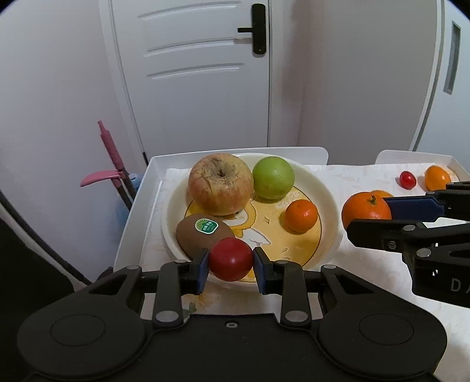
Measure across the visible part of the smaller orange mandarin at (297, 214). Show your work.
Real size ~ 3.5 cm
Opposite edges: (288, 205), (311, 228)
Apparent size = sqrt((311 - 288)**2 + (228 - 205)**2) = 33 px
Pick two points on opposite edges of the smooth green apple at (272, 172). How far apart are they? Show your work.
Real size ~ 5.5 cm
Opposite edges: (271, 156), (276, 201)
Apparent size = sqrt((276 - 271)**2 + (201 - 156)**2) = 45 px
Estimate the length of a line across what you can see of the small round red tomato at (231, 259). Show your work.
Real size ~ 3.0 cm
Opposite edges: (231, 237), (231, 281)
Apparent size = 281 - 237 = 44 px
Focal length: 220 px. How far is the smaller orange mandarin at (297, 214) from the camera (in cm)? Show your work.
Distance = focal length * real size / apparent size = 220 * 3.5 / 33 = 23.3 cm
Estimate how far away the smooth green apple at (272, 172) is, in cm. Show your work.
Distance = focal length * real size / apparent size = 220 * 5.5 / 45 = 26.9 cm
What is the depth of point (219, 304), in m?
0.188
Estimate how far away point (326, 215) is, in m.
0.239
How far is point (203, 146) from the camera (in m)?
1.252
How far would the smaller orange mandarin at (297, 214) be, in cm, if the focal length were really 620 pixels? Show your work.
Distance = focal length * real size / apparent size = 620 * 3.5 / 33 = 65.8 cm
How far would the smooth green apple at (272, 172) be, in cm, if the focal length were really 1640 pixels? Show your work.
Distance = focal length * real size / apparent size = 1640 * 5.5 / 45 = 200.4 cm
